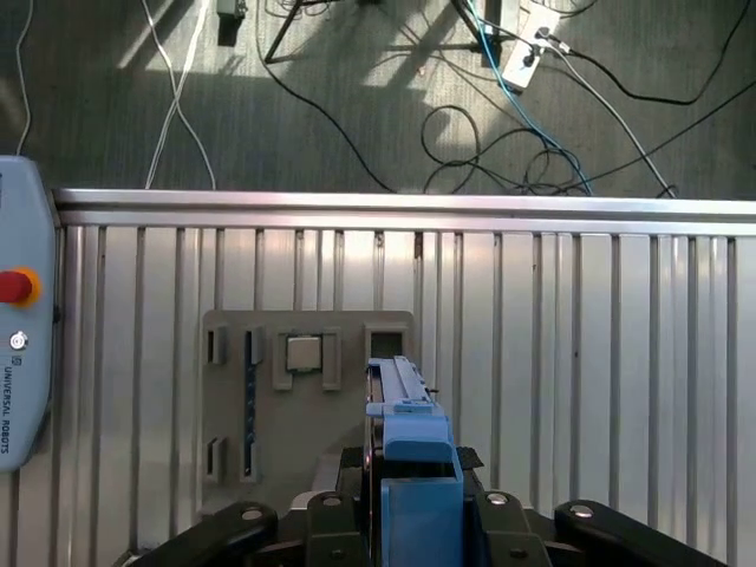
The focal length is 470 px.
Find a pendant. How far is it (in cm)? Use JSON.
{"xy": [19, 353], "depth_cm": 43.2}
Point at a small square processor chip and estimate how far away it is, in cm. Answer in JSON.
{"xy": [305, 351], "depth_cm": 45.1}
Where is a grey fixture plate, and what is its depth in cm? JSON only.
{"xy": [307, 455], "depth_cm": 45.6}
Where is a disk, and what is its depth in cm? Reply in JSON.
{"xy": [408, 455], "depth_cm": 12.2}
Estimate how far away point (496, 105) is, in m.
1.328
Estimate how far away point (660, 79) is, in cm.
134.3
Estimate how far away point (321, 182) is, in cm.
131.8
